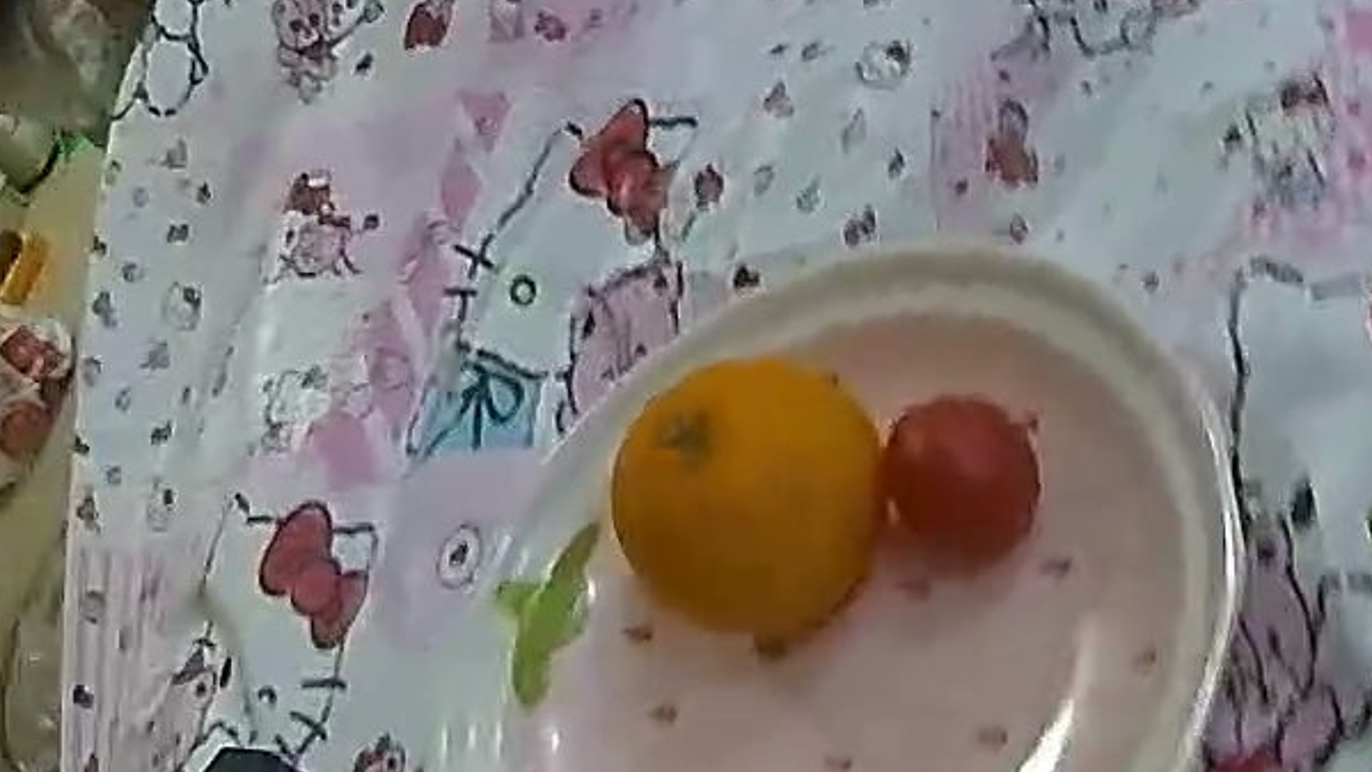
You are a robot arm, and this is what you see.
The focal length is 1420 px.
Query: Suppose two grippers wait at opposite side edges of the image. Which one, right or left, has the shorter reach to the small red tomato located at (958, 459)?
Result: right
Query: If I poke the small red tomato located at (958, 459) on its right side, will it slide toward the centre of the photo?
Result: yes
